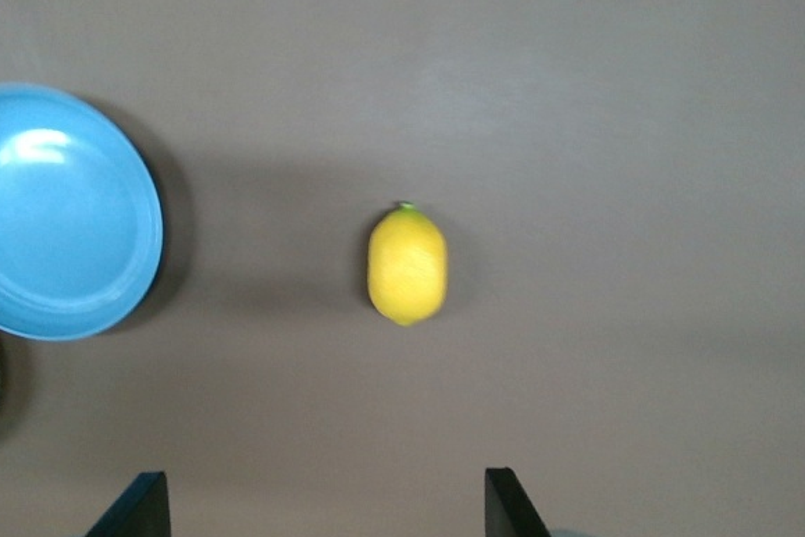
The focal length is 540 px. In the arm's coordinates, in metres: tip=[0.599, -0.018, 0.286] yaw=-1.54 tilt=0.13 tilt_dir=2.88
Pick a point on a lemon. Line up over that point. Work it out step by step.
Lemon: at (408, 246)
Going straight down, the gripper lands at: (359, 269)
Error right in the picture ≈ 0.037 m
Error up in the picture ≈ 0.029 m
Picture right, in the arm's axes = (cos(yaw), sin(yaw)) = (cos(-1.54), sin(-1.54)) = (0.031, -1.000)
Picture up, in the arm's axes = (-sin(yaw), cos(yaw)) = (1.000, 0.031)
Move = error right × picture right + error up × picture up = 0.037 × (0.031, -1.000) + 0.029 × (1.000, 0.031) = (0.030, -0.036) m
New position = tip + move = (0.599, -0.018) + (0.030, -0.036) = (0.629, -0.054) m
Distance to move = √(0.030² + (-0.036)²) = 0.047 m
Lined up before the move (within 0.02 m)? 0.047 ≥ 0.02, so no
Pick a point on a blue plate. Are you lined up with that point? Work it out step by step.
Blue plate: at (41, 216)
Going straight down, the gripper lands at: (359, 269)
Error right in the picture ≈ -0.256 m
Error up in the picture ≈ 0.049 m
Picture right, in the arm's axes = (cos(yaw), sin(yaw)) = (cos(-1.54), sin(-1.54)) = (0.031, -1.000)
Picture up, in the arm's axes = (-sin(yaw), cos(yaw)) = (1.000, 0.031)
Move = error right × picture right + error up × picture up = -0.256 × (0.031, -1.000) + 0.049 × (1.000, 0.031) = (0.041, 0.258) m
New position = tip + move = (0.599, -0.018) + (0.041, 0.258) = (0.640, 0.240) m
Distance to move = √(0.041² + 0.258²) = 0.261 m
Lined up (within 0.02 m)? 0.261 ≥ 0.02, so no
